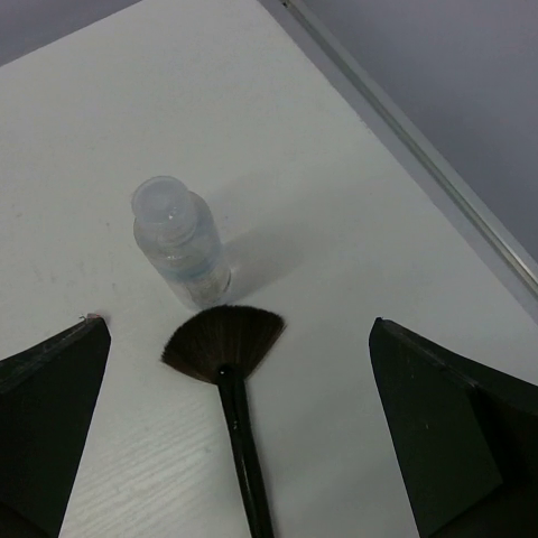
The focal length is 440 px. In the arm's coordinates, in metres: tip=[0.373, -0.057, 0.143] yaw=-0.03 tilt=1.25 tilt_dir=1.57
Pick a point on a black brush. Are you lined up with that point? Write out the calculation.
Black brush: at (221, 344)
Spot straight below the gripper: (259, 386)
Offset right in the picture ≈ -0.024 m
Offset up in the picture ≈ 0.026 m
Picture right, in the arm's axes = (cos(yaw), sin(yaw)) = (cos(-0.03), sin(-0.03)) = (1.000, -0.030)
Picture up, in the arm's axes = (-sin(yaw), cos(yaw)) = (0.030, 1.000)
Move = offset right * picture right + offset up * picture up = -0.024 * (1.000, -0.030) + 0.026 * (0.030, 1.000) = (-0.023, 0.027) m
Goal = tip + move = (0.373, -0.057) + (-0.023, 0.027) = (0.350, -0.030) m
Length of the move = sqrt((-0.023)^2 + 0.027^2) = 0.035 m
Lined up (within 0.02 m)? 0.035 >= 0.02, so no
